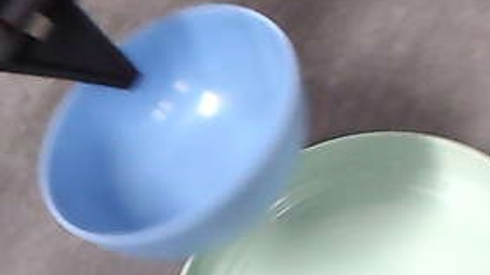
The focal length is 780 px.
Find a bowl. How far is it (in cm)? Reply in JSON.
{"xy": [168, 128], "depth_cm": 42.4}
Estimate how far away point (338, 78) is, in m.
0.48
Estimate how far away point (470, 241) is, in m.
0.39
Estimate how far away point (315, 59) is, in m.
0.50
